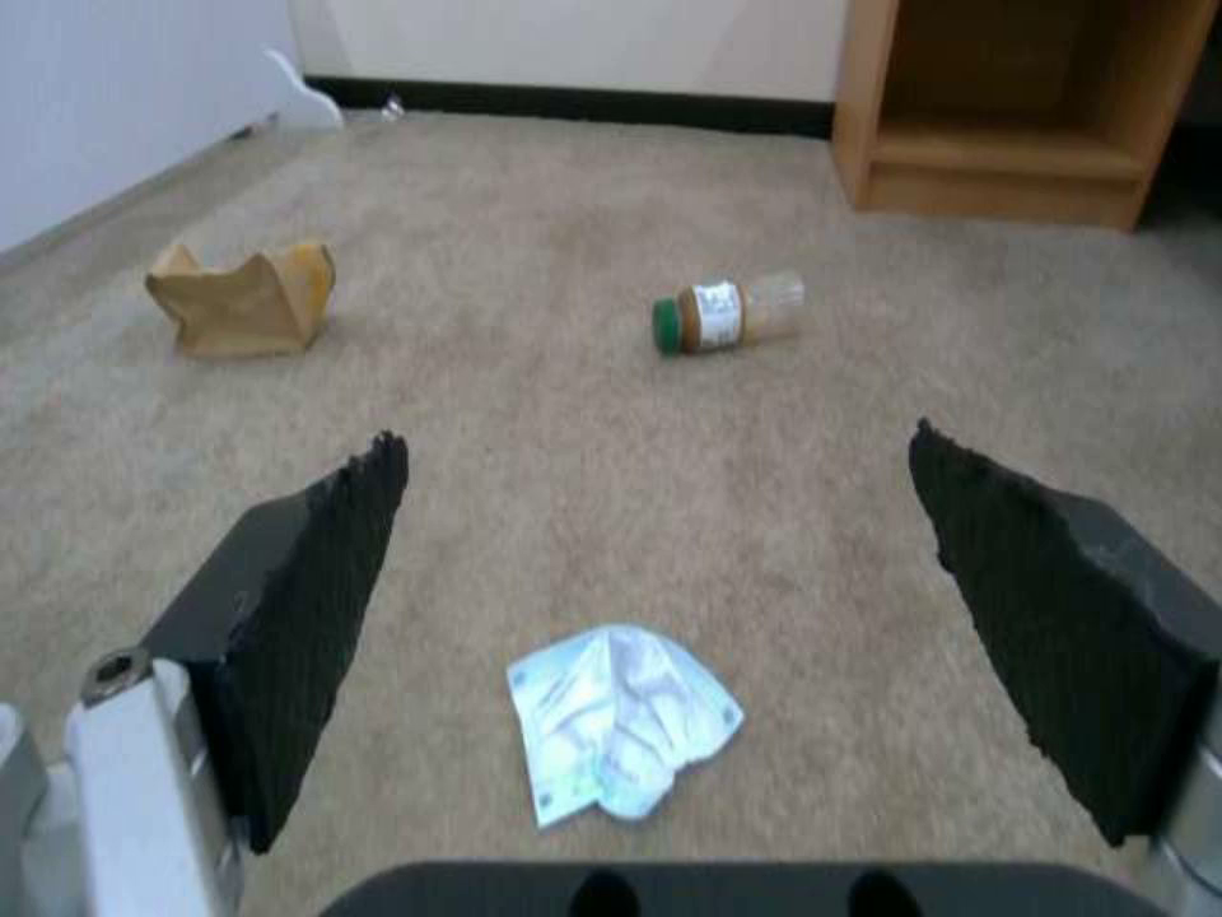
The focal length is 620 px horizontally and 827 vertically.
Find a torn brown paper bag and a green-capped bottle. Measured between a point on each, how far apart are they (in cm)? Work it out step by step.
Torn brown paper bag: pixel (242, 301), depth: about 63.0 cm
Green-capped bottle: pixel (726, 313), depth: about 64.2 cm
Gap in the image plane: about 49.6 cm
Depth gap = 64.2 - 63.0 = 1.2 cm
Total distance = sqrt(gap in the image plane^2 + depth gap^2) = sqrt(49.6^2 + 1.2^2) = 49.6 cm
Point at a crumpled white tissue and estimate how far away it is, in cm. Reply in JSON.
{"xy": [620, 720], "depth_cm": 36.5}
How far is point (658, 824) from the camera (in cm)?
34.3
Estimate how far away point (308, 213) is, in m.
0.941
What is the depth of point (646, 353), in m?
0.671
